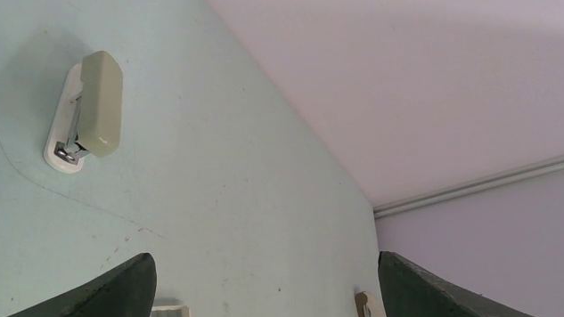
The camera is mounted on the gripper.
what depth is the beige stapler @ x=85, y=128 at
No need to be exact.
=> 276 mm.
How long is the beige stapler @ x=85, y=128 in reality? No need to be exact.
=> 102 mm.
